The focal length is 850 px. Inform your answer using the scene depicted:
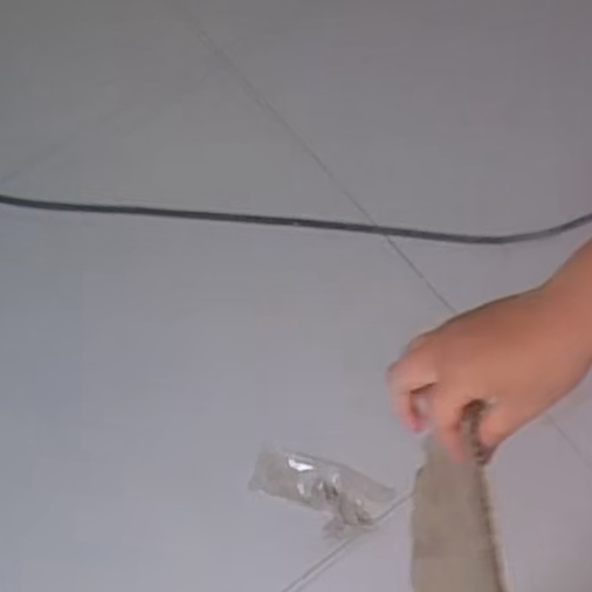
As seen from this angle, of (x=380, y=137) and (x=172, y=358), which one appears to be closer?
(x=380, y=137)

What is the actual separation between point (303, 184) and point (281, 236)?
105 mm

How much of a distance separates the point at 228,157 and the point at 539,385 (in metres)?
0.945

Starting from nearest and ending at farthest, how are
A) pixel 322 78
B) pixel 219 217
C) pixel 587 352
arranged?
pixel 587 352, pixel 322 78, pixel 219 217

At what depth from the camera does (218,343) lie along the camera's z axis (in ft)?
5.132

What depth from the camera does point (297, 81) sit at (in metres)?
1.282

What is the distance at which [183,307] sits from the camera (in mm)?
1522

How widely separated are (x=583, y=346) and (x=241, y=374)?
115.7 centimetres

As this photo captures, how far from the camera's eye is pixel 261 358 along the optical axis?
1.589 m

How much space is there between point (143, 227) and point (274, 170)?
0.240 metres

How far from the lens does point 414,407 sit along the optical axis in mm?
562

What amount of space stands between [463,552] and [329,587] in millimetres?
692

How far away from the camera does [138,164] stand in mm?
1376

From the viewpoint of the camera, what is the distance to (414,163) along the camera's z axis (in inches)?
53.72

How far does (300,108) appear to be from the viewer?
1311mm

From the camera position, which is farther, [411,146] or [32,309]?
[32,309]

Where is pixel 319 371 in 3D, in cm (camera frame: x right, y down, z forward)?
(4.4, 14.2, 160.5)

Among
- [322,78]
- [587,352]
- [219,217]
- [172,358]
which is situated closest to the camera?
[587,352]

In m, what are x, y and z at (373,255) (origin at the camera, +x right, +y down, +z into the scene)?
(0.132, -0.069, 1.476)

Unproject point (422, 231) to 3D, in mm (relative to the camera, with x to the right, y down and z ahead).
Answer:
(208, -107, 1435)

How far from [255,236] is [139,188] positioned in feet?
0.688

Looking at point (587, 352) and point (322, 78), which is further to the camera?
point (322, 78)

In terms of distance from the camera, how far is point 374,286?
151.9cm
